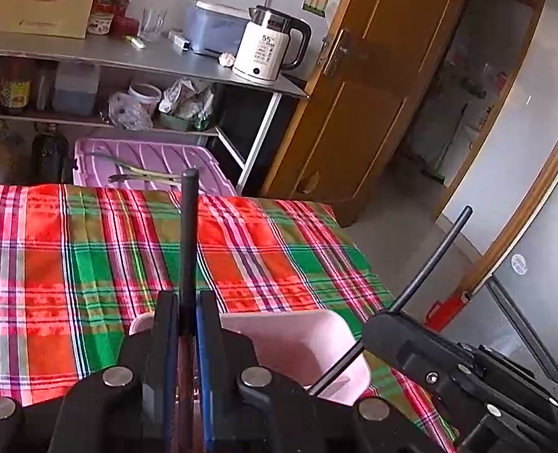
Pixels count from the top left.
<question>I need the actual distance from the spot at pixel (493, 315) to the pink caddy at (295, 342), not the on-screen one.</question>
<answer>Roughly 0.963 m in a straight line.</answer>
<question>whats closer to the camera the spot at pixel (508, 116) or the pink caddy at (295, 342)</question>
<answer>The pink caddy at (295, 342), it seems.</answer>
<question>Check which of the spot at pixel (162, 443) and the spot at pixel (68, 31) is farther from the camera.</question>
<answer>It would be the spot at pixel (68, 31).</answer>
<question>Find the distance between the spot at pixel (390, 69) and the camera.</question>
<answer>It's about 1.455 m away.</answer>
